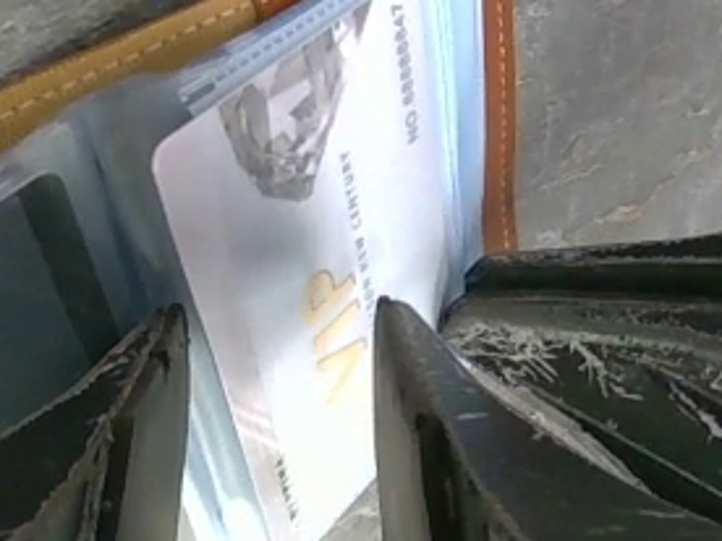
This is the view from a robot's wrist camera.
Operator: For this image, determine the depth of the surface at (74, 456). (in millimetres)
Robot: About 91 millimetres.
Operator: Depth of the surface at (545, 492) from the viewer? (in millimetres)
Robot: About 85 millimetres.
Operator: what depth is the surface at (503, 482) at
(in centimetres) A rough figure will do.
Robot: About 9 centimetres.
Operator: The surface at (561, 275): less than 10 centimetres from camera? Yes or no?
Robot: No.
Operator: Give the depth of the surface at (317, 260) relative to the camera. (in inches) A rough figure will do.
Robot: About 6 inches.
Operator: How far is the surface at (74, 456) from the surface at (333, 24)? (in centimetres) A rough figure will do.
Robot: About 7 centimetres.
